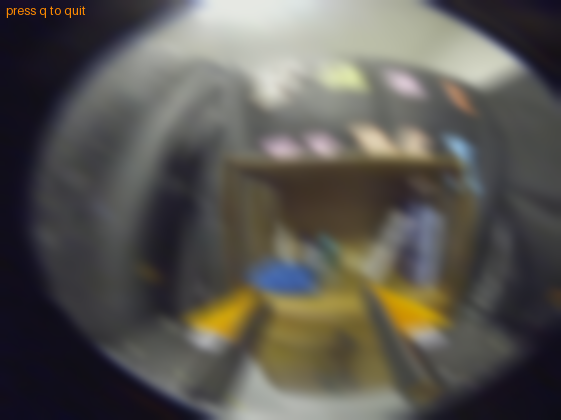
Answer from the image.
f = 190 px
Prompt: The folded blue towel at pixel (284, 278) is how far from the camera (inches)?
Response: 18.2

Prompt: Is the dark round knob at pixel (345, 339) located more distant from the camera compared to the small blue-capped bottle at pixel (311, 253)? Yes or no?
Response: No

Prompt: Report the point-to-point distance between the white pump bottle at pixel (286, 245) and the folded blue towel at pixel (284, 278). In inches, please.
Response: 8.3

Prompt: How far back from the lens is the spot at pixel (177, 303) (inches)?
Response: 27.4

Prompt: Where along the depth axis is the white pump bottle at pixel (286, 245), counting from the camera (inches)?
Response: 26.1

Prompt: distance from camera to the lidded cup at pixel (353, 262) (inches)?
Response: 22.4

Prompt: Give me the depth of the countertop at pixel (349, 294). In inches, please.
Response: 16.7

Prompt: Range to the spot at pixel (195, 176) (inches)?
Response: 31.7

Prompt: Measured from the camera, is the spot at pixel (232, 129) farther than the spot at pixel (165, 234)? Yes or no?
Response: Yes

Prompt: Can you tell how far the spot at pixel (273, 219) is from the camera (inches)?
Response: 28.6

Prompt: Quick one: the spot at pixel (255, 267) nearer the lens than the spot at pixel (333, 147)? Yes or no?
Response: Yes

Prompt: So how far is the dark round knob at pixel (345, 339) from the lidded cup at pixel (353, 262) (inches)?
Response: 12.1

